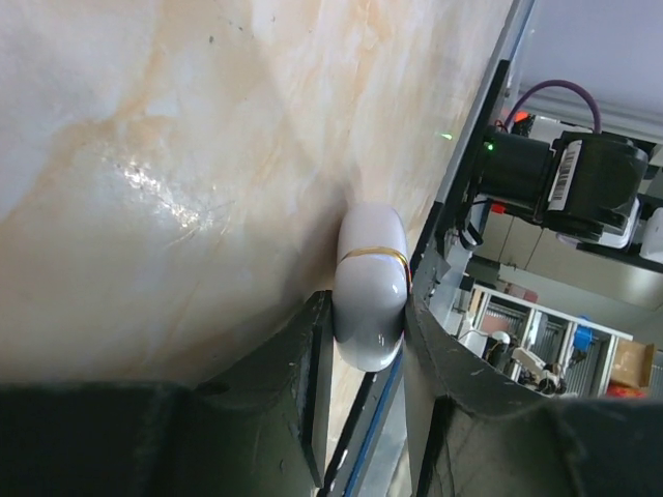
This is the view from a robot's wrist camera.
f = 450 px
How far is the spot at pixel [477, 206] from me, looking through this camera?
43.9 cm
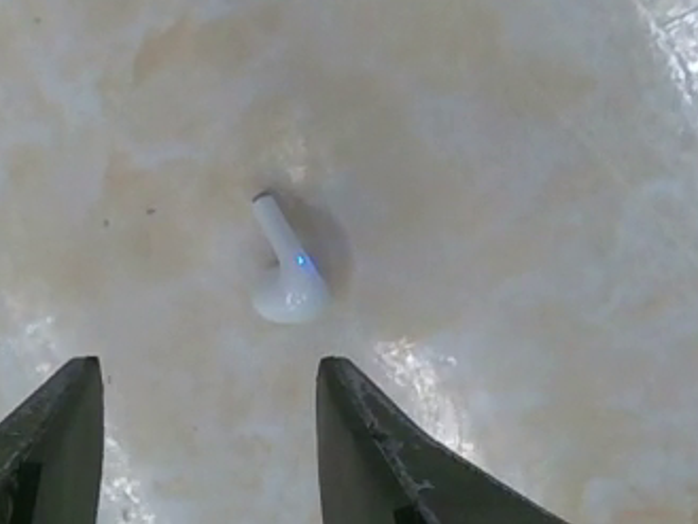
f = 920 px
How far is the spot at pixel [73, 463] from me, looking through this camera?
10.5 cm
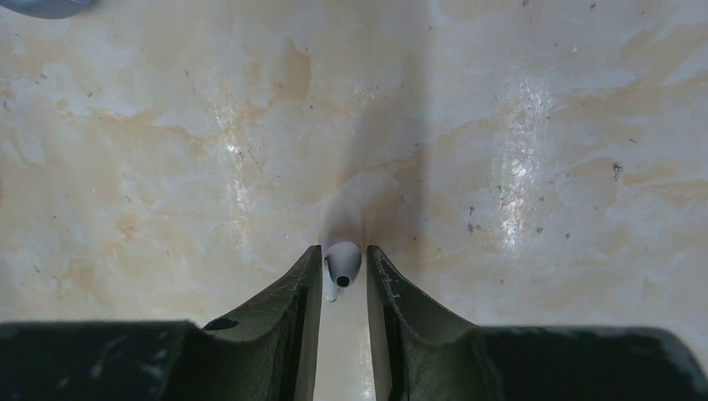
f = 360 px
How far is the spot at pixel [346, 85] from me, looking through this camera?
13.0 cm
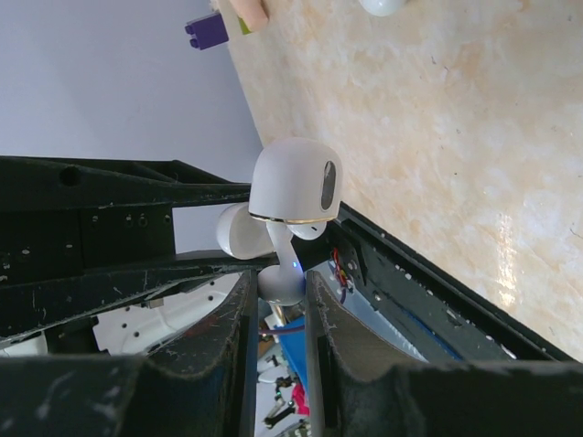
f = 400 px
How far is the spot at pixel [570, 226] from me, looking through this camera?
20.0 cm
